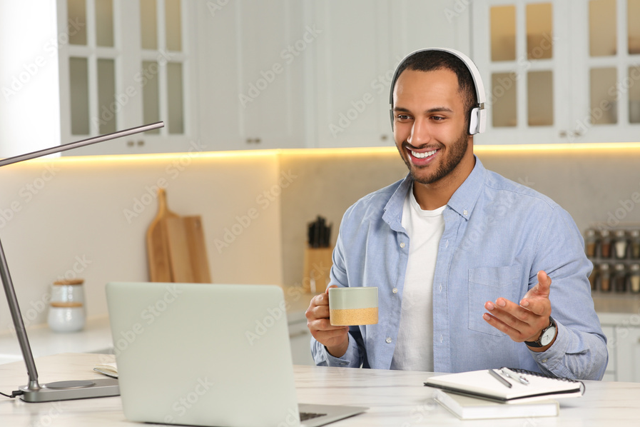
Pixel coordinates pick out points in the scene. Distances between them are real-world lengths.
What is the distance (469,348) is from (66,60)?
1875mm

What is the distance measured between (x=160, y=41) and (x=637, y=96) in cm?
197

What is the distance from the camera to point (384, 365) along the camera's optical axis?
1937mm

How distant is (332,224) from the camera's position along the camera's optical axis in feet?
14.6

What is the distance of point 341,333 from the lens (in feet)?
5.81

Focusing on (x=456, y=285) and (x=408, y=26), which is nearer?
(x=456, y=285)

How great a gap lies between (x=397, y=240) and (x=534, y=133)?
186 centimetres

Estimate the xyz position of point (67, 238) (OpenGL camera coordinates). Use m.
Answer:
(-1.01, -0.10, -3.41)

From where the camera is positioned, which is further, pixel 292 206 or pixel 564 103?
pixel 292 206

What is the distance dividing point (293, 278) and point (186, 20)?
63.8 inches

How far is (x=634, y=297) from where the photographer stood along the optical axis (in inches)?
147

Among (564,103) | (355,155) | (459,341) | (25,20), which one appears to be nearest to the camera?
(459,341)

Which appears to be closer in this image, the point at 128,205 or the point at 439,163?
the point at 439,163

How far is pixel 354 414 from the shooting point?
1.33m

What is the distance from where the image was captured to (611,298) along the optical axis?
3.77 m

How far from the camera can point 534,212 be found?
1.90 meters

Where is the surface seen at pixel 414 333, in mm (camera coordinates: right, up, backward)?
(216, -274, -1951)

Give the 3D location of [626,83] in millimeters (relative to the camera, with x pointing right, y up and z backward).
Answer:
(1275, 542, -3535)

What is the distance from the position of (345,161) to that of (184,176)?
35.4 inches

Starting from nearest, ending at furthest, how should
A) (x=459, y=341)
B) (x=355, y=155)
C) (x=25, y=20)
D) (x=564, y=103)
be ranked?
(x=459, y=341) → (x=25, y=20) → (x=564, y=103) → (x=355, y=155)

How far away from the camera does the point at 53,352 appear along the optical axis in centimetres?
277

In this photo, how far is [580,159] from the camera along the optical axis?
3956mm

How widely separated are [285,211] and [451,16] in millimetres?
1424
